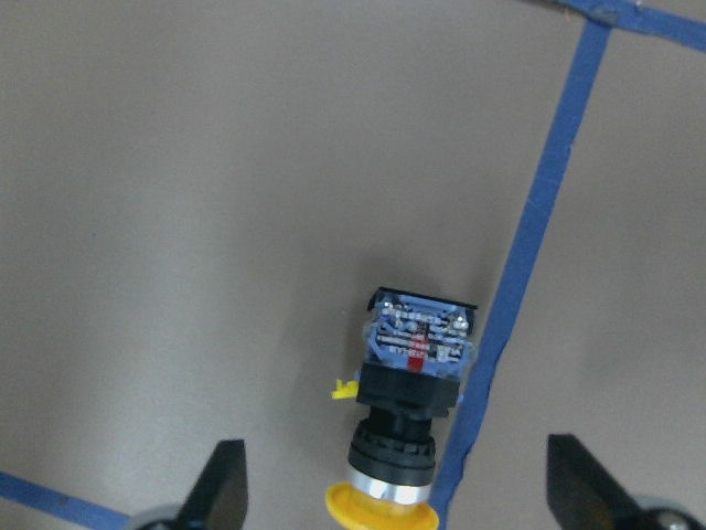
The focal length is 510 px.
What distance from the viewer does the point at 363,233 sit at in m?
0.197

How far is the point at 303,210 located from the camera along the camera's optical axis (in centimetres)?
19.8

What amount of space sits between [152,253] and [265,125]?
0.220ft

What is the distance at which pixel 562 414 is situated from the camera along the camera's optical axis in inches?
7.58

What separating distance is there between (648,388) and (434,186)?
10.9 cm

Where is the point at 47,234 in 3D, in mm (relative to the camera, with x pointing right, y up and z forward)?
(-124, 12, 206)

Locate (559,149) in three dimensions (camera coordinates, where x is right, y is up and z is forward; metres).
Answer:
(0.076, 0.043, 0.191)

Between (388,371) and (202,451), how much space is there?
0.289 feet

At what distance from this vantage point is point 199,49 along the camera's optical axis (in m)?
0.200

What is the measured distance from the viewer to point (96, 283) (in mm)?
205

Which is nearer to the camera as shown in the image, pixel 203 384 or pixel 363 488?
pixel 363 488

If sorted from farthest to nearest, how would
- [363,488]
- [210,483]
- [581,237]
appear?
[581,237]
[363,488]
[210,483]

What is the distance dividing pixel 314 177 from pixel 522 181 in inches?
3.08

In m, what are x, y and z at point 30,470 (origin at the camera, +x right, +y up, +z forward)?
(-0.132, -0.084, 0.207)

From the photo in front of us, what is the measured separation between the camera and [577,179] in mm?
191

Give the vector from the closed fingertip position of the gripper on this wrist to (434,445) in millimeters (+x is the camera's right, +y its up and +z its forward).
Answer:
(15, -4, 16)

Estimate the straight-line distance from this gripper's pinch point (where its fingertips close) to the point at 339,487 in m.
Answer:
0.035

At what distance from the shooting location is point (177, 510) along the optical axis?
20.4cm

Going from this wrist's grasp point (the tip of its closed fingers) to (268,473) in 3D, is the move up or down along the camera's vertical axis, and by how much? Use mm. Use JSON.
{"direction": "down", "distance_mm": 24}

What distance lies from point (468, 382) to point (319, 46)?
0.460 ft

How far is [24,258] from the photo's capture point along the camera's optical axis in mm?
207

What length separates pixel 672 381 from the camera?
0.190 meters

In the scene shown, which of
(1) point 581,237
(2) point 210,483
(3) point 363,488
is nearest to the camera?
(2) point 210,483

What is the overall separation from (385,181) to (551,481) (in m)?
0.115

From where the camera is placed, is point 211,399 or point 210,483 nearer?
point 210,483

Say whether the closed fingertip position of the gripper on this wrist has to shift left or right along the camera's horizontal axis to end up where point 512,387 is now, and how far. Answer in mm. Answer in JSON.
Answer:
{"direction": "right", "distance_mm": 48}

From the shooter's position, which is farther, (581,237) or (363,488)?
(581,237)
